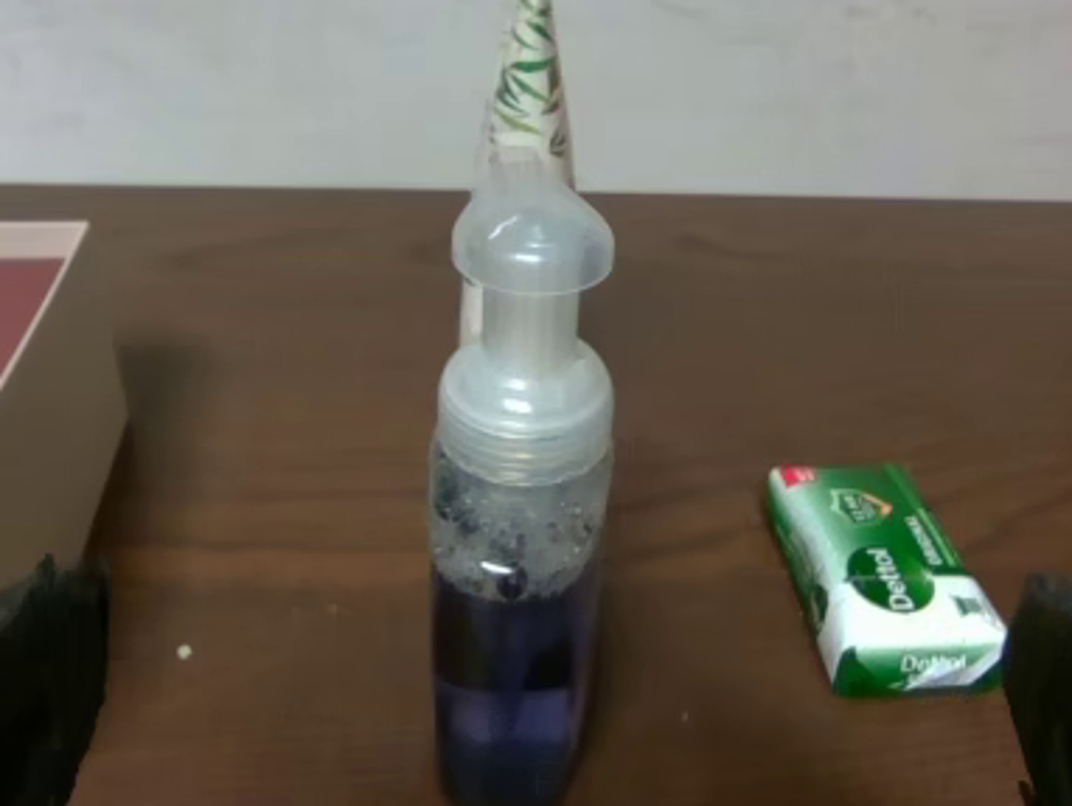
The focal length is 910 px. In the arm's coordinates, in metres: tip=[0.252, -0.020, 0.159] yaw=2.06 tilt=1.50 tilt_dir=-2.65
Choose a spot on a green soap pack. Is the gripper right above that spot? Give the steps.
Green soap pack: pixel (907, 624)
Going straight down, the gripper lands: below the image
Error right in the image ≈ 0.111 m
Error up in the image ≈ 0.134 m
Image right, in the arm's axes = (cos(yaw), sin(yaw)) = (cos(2.06), sin(2.06)) = (-0.470, 0.883)
Image up, in the arm's axes = (-sin(yaw), cos(yaw)) = (-0.883, -0.470)
Move = error right × image right + error up × image up = 0.111 × (-0.470, 0.883) + 0.134 × (-0.883, -0.470) = (-0.170, 0.035) m
Target = tip + move = (0.252, -0.020) + (-0.170, 0.035) = (0.082, 0.015) m
Distance to move = √((-0.170)² + 0.035²) = 0.174 m
Lined up (within 0.02 m)? 0.174 ≥ 0.02, so no
